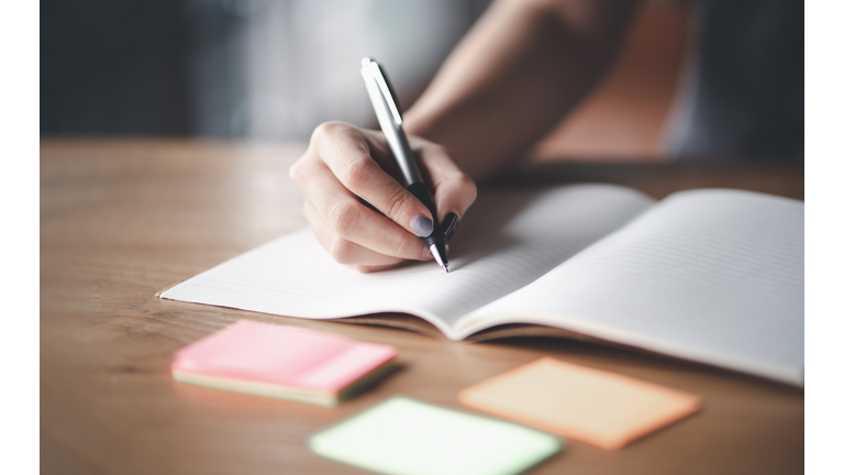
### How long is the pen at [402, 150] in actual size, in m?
0.140 m

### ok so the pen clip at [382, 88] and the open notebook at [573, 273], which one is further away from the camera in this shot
The pen clip

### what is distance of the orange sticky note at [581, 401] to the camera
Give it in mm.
396 mm

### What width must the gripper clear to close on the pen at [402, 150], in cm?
1.0 cm

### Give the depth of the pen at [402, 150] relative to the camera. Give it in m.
0.580 m

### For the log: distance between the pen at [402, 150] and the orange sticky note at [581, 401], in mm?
234 mm

